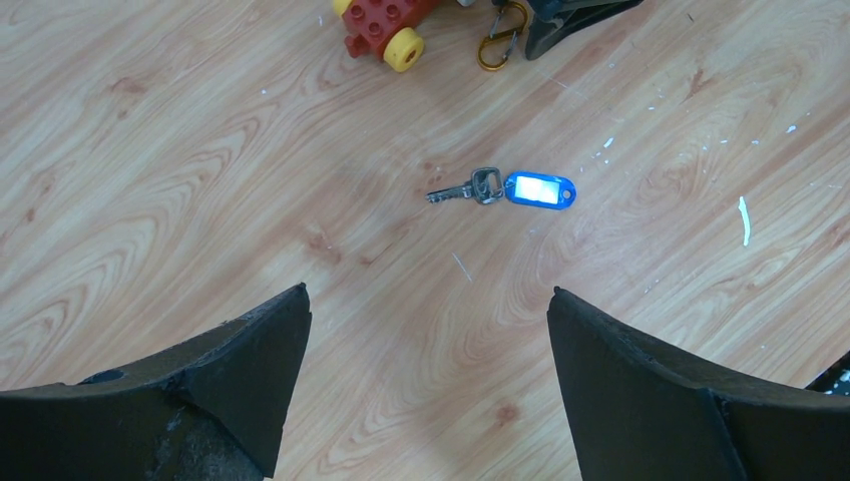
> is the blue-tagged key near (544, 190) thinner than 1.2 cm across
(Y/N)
N
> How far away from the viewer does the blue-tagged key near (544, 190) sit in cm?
About 29.5 cm.
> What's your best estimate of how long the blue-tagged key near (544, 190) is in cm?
Roughly 4.9 cm.
